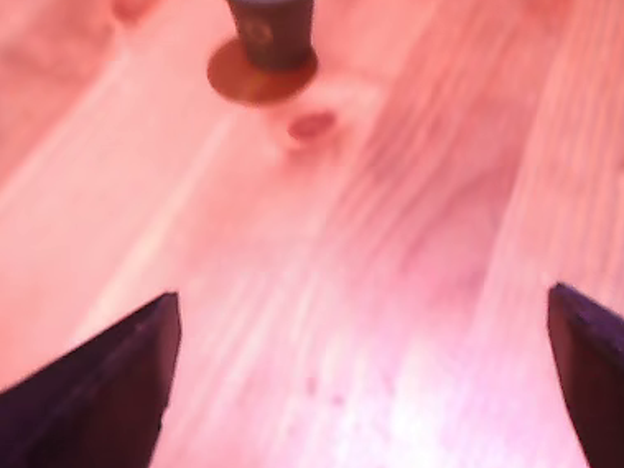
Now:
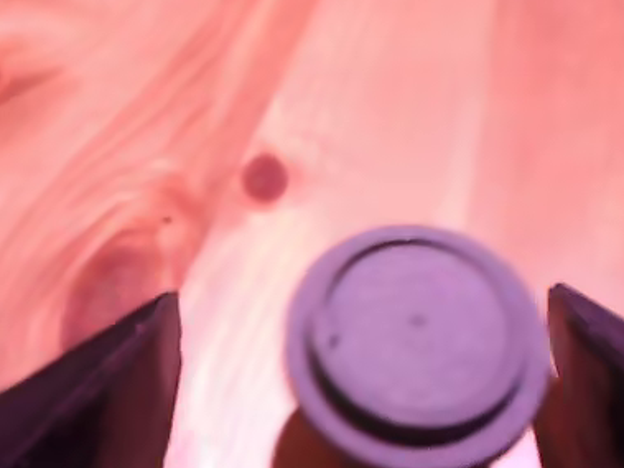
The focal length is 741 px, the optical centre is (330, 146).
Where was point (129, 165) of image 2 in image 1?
out of view
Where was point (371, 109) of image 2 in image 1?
out of view
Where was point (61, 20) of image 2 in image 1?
out of view
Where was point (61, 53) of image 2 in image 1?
out of view
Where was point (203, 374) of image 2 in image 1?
[181, 21]
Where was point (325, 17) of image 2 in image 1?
out of view
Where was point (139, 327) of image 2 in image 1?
on the gripper
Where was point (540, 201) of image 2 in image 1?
out of view
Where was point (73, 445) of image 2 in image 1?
on the gripper
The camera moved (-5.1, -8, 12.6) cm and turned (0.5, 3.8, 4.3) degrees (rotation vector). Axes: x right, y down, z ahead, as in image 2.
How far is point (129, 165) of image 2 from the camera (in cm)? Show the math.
Same point in image 1: out of view, so can't triangulate
Estimated depth ≈ 17.0 cm
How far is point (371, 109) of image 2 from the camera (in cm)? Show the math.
Same point in image 1: out of view, so can't triangulate
Estimated depth ≈ 18.0 cm
